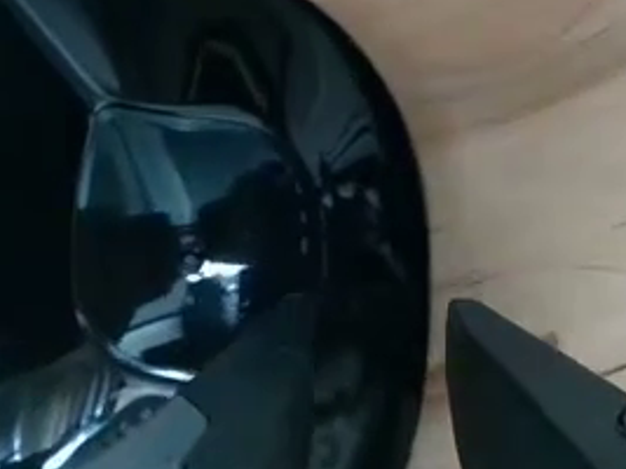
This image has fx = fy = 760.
Distance (the leaf plate located at (x=153, y=200), the surface at (x=383, y=155)) (cm): 3.6
Distance (the surface at (x=240, y=170), the surface at (x=280, y=261)) (cm): 1.5
Distance (the surface at (x=216, y=430), the surface at (x=284, y=162)) (cm): 5.4
Distance (the surface at (x=120, y=291), the surface at (x=624, y=442)) (cm): 8.1
